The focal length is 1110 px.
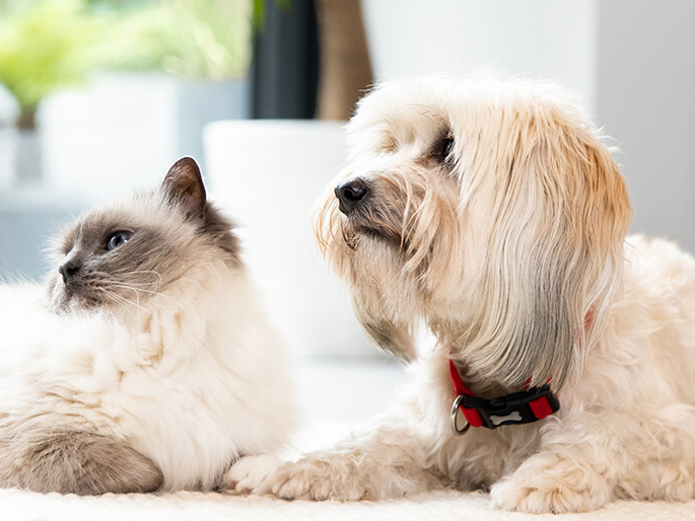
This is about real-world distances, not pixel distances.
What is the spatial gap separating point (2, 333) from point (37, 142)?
8.90 ft

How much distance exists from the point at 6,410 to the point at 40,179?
9.23ft

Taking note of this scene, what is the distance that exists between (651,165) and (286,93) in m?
1.40

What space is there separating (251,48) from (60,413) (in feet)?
9.86

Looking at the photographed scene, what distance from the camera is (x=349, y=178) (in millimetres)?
1344

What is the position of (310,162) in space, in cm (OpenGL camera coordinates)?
(-10, 28, -314)

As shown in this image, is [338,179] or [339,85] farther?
[339,85]

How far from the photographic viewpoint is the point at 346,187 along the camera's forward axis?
1340mm

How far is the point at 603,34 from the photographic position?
3.24 meters

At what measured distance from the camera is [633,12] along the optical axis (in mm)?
3310

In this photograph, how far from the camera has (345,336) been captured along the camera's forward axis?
11.1 ft

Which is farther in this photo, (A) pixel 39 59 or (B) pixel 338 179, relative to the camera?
(A) pixel 39 59

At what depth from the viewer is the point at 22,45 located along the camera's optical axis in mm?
3947

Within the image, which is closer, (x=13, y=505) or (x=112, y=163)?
(x=13, y=505)

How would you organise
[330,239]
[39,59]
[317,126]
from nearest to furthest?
[330,239]
[317,126]
[39,59]

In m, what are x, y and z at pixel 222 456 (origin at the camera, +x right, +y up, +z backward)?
(-0.16, -0.25, -1.39)

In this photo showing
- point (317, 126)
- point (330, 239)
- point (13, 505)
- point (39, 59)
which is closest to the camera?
point (13, 505)

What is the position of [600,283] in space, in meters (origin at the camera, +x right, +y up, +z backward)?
(0.30, -0.03, -1.36)

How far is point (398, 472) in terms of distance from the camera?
4.91ft

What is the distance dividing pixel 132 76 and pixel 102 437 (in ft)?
9.83

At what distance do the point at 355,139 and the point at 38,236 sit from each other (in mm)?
2728

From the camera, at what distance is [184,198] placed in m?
1.46

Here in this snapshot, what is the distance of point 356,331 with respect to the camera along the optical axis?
11.0 feet
